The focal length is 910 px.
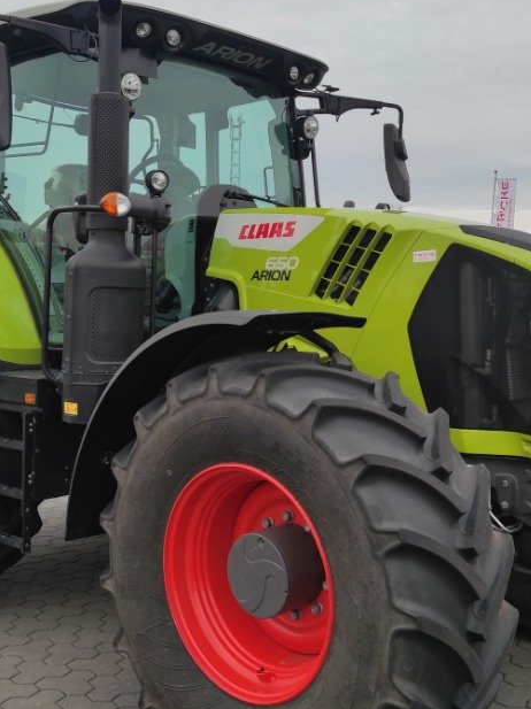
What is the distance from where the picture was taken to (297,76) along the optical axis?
4368mm

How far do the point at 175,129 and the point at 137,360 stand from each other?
134cm

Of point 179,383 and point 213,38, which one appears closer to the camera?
point 179,383

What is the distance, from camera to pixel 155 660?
2919 mm

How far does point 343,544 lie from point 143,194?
1941 millimetres

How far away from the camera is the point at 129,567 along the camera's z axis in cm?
298

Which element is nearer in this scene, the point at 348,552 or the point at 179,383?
the point at 348,552

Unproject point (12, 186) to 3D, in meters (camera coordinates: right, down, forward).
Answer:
(-1.19, -0.79, 4.23)

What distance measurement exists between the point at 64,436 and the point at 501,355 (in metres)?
1.83

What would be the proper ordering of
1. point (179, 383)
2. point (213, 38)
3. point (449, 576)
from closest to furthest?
1. point (449, 576)
2. point (179, 383)
3. point (213, 38)

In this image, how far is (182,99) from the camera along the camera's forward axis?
3961 mm

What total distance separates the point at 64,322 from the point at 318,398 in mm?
1402

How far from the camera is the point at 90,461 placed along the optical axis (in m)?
3.37

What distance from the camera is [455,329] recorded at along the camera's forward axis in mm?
3234

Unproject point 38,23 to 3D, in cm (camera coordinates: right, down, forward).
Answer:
(-90, -131, 350)

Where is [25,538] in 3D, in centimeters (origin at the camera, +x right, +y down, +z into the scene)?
(-97, 74, 374)

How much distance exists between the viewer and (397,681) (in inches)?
91.9

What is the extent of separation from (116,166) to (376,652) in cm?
197

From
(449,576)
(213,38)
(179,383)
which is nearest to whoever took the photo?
(449,576)

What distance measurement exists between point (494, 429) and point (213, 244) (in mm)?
1397

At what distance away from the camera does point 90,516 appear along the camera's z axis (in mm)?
3501

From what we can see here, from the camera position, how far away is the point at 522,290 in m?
3.17

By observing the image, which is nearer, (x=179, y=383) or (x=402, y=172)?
(x=179, y=383)
